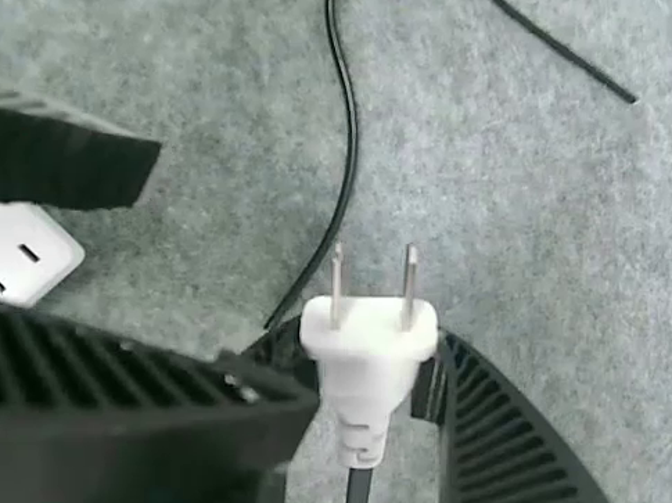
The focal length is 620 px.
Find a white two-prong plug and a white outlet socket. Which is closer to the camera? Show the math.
White two-prong plug: pixel (367, 344), depth ~ 10.8 cm
White outlet socket: pixel (4, 255), depth ~ 18.0 cm
Depths: 10.8 < 18.0
Answer: white two-prong plug
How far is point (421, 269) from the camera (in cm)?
24.7
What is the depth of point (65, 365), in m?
0.07
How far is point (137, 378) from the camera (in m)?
0.07
